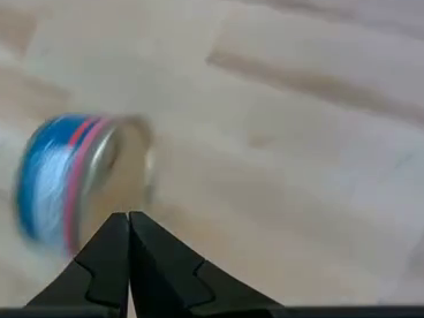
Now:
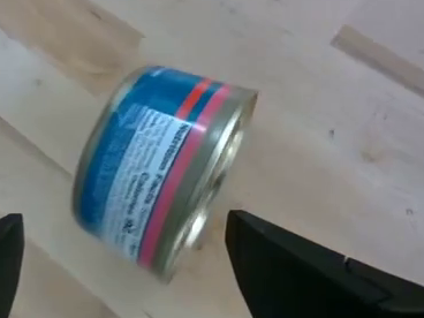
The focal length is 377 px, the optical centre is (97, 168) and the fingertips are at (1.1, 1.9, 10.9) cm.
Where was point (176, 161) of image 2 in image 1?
[67, 182]
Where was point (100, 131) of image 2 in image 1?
[20, 173]
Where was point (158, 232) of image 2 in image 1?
[69, 235]
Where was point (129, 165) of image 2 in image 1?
[40, 192]
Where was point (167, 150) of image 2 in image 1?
[60, 175]
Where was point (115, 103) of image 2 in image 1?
[27, 151]
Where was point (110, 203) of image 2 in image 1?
[36, 223]
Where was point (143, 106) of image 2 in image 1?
[43, 149]
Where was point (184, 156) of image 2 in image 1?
[71, 176]
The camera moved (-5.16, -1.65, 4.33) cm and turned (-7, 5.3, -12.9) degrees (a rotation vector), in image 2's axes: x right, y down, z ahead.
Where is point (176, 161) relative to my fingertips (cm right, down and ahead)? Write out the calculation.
Match in image 1: (67, 182)
Lens distortion: small
Corrected for the turn = (67, 182) rotated by (7, -5.3, 12.9) degrees = (34, 125)
Disparity in x = 34 - 176 = -142 px
Pixels from centre = 34 - 97 = -63 px
Depth = (focal length * move right - pixels from centre * move ahead) / disparity = (377 * (-5.16) - (-63) * 4.33) / (-142) = (-1945.32 - (-272.79)) / (-142) = -1672.53 / (-142) = 11.8 cm
Right of the camera = (x - centre x) * depth / focal length = (176 - 97) * 11.8 / 377 = 2.5 cm
Down from the camera = (y - centre y) * depth / focal length = (161 - 168) * 11.8 / 377 = -0.2 cm
Offset = (right, down, depth) - fingertips = (2.5, -0.2, 11.8) - (1.1, 1.9, 10.9) = (1.4, -2.1, 0.9) cm
Would the fingertips close on that exact spot? no
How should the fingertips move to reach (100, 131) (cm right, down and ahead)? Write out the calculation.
Match in image 1: (20, 173)
Lens distortion: small
Corrected for the turn = (20, 173) rotated by (7, -5.3, 12.9) degrees = (-12, 105)
Disparity in x = -12 - 100 = -112 px
Pixels from centre = -12 - 97 = -109 px
Depth = (focal length * move right - pixels from centre * move ahead) / disparity = (377 * (-5.16) - (-109) * 4.33) / (-112) = (-1945.32 - (-471.97)) / (-112) = -1473.35 / (-112) = 13.2 cm
Right of the camera = (x - centre x) * depth / focal length = (100 - 97) * 13.2 / 377 = 0.1 cm
Down from the camera = (y - centre y) * depth / focal length = (131 - 168) * 13.2 / 377 = -1.3 cm
Offset = (right, down, depth) - fingertips = (0.1, -1.3, 13.2) - (1.1, 1.9, 10.9) = (-1.0, -3.2, 2.3) cm
Would the fingertips close on that exact spot? no
